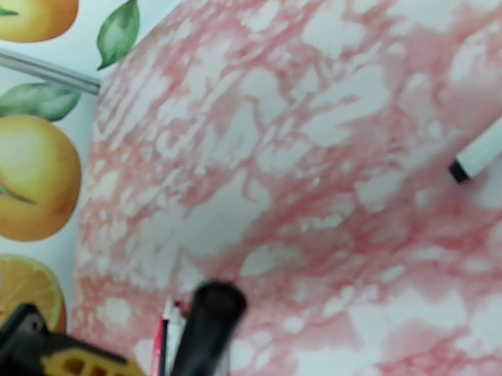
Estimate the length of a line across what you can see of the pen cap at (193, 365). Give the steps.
Real size ≈ 1.3 cm
Edge pixels: (175, 356), (214, 375)
Apparent size = √((214 − 175)² + (375 − 356)²) = 43 px
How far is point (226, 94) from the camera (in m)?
0.414
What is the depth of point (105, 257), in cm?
59.3
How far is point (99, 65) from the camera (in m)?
0.806
